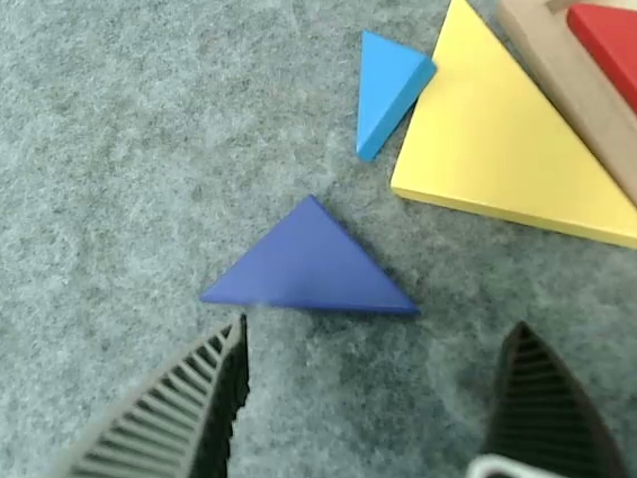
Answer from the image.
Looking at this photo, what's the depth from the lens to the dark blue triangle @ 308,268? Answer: 148 mm.
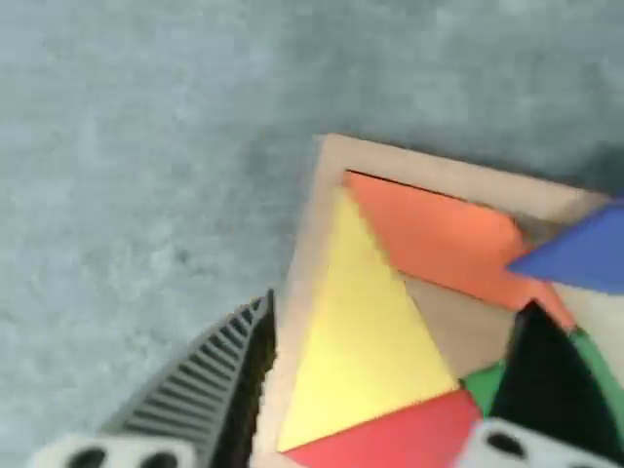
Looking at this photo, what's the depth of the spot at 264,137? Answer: 160 mm.
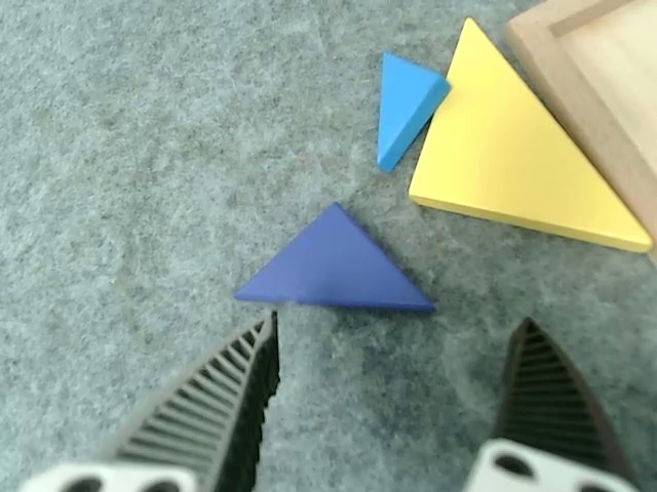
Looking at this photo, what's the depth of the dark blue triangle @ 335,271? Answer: 148 mm.
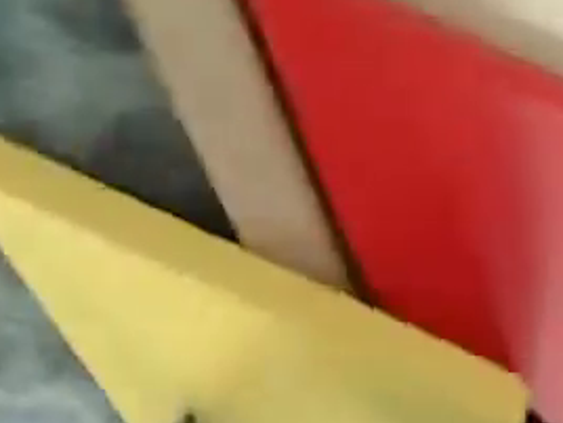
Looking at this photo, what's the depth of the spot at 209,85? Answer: 102 mm.
